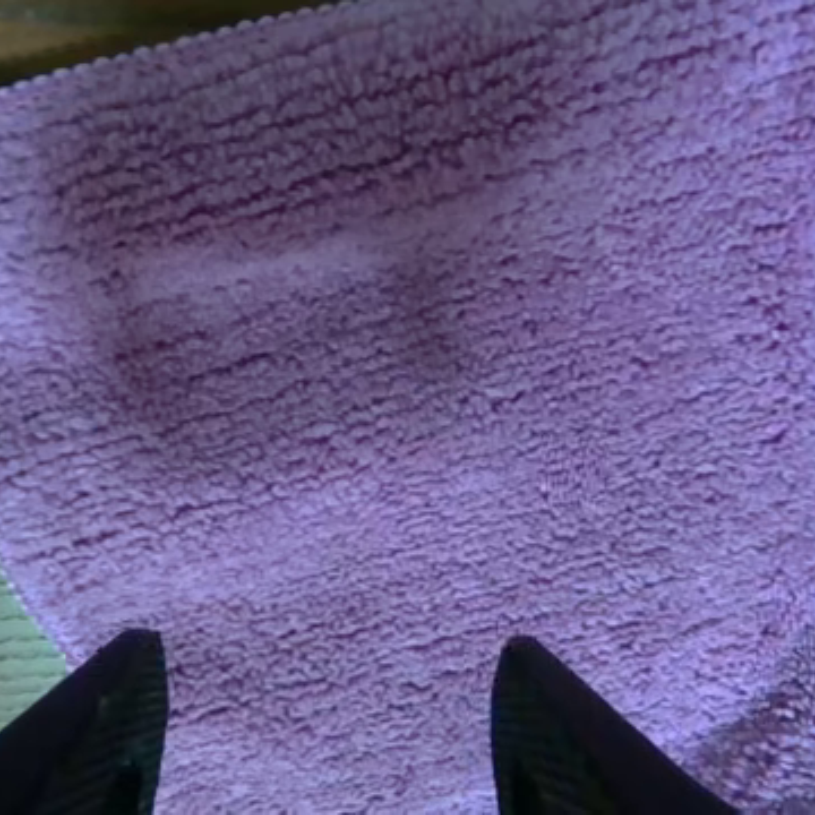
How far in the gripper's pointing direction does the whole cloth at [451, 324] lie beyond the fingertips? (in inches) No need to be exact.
2 inches
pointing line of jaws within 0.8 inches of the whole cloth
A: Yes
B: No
B
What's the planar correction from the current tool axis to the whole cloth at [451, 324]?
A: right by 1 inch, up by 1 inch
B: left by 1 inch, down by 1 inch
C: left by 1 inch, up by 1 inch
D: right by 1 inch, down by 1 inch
A
